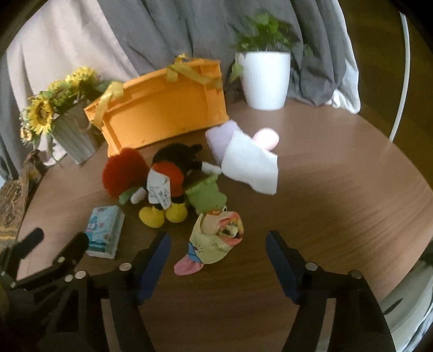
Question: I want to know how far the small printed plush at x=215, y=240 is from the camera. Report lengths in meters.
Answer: Looks like 0.137 meters.

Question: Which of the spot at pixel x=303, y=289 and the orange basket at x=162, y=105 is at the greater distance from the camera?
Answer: The orange basket at x=162, y=105 is farther.

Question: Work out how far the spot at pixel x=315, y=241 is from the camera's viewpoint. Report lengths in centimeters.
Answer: The camera is 15.2 centimeters from the spot at pixel x=315, y=241.

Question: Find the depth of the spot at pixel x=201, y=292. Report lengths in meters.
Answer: About 0.134 meters.

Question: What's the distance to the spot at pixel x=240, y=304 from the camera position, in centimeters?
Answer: The spot at pixel x=240, y=304 sits about 12.1 centimeters away.

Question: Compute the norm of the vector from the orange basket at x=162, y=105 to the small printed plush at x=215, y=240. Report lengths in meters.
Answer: Close to 0.271 meters.

